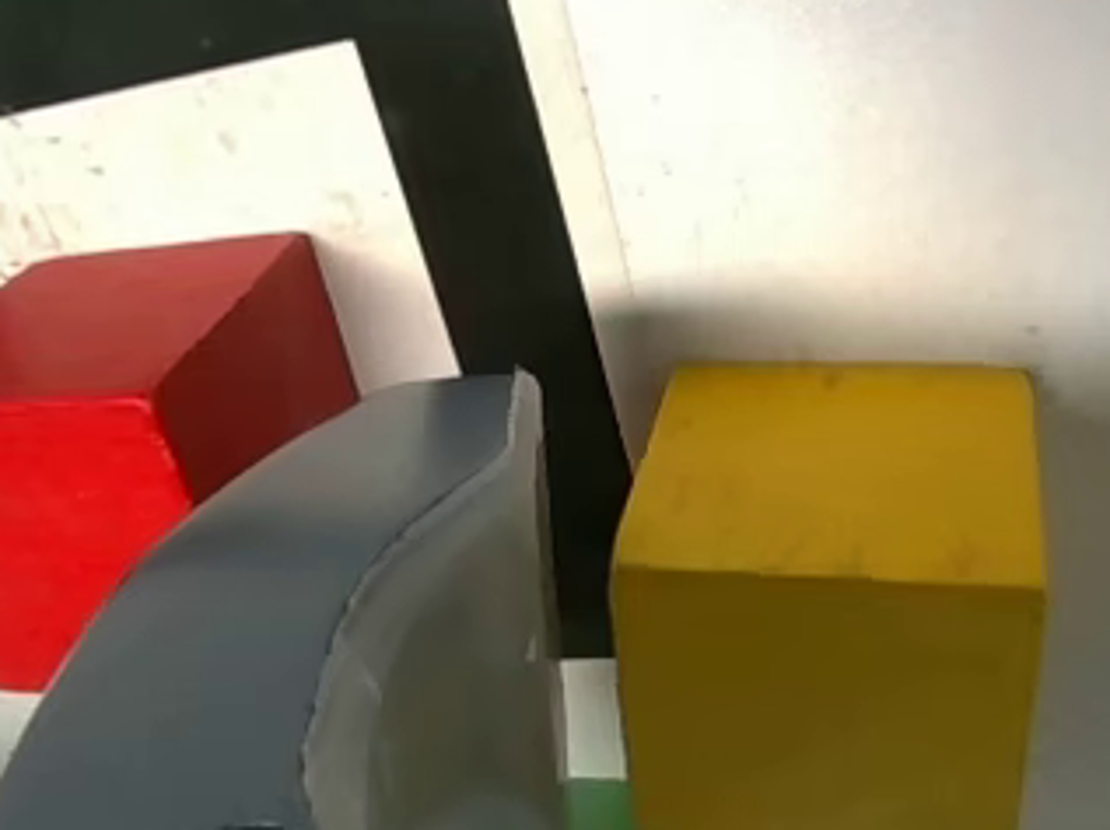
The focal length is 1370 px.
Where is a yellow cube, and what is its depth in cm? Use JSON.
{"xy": [828, 558], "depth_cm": 12.4}
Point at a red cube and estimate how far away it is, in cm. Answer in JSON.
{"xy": [57, 429], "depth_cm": 13.8}
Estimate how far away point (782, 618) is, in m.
0.126
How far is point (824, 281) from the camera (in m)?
0.152
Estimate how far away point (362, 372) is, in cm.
17.4
